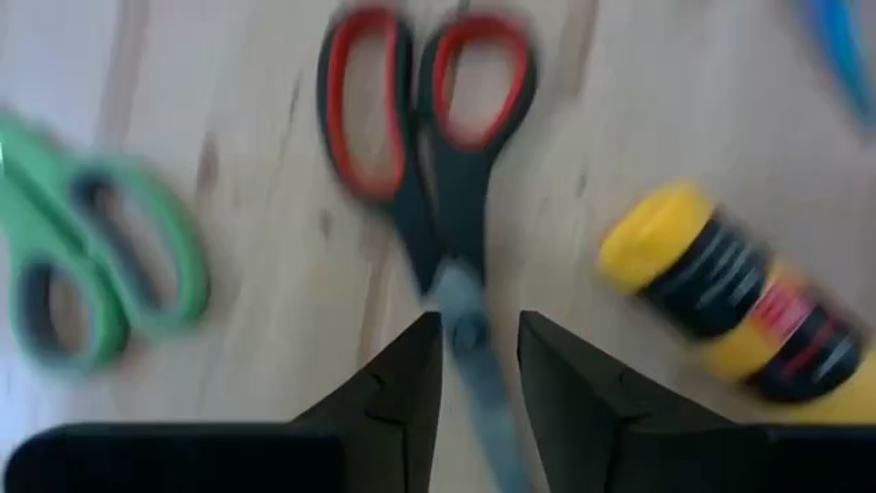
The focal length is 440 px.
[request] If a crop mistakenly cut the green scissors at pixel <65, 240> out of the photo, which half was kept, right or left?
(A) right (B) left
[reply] A
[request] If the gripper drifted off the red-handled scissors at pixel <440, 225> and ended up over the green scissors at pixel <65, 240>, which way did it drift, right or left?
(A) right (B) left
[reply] B
